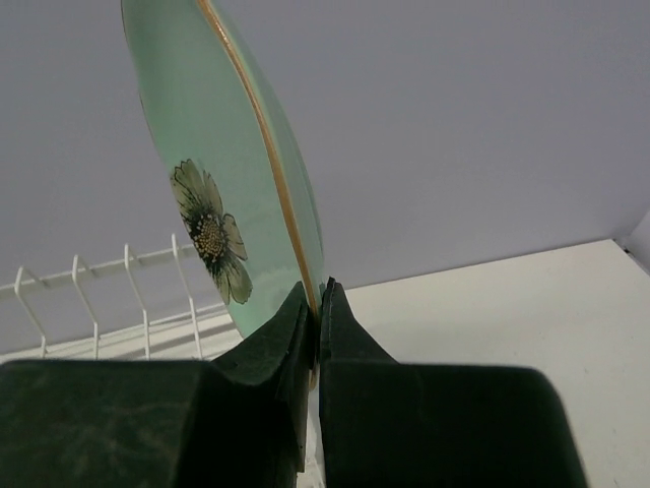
The actual distance between the spot at 293,471 and the spot at 631,134 is close to 25.3 inches.
Comparing how far the spot at 519,237 and the spot at 280,140 are from the camera, the nearer is the spot at 280,140.
In camera coordinates, the spot at 314,276 has a depth of 5.0 inches.
The distance of the spot at 175,107 from the spot at 280,140 is about 4.1 inches.
Relative to the camera, the spot at 175,107 sits at a depth of 7.6 inches.
